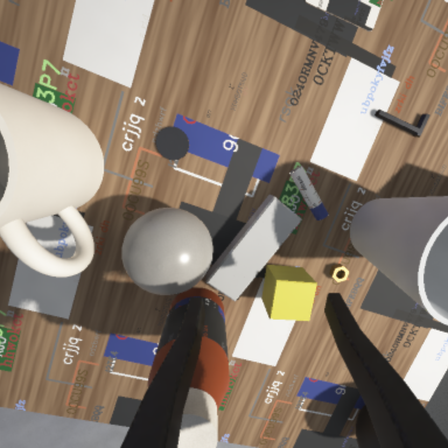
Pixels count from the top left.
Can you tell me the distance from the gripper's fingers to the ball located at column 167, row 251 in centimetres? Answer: 6.1cm.
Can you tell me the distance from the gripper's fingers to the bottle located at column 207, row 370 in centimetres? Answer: 4.4cm.
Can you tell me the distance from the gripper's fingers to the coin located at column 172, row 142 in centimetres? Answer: 12.5cm.
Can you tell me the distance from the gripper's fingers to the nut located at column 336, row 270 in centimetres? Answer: 9.8cm.
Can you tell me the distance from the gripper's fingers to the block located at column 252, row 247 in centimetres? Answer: 5.4cm.
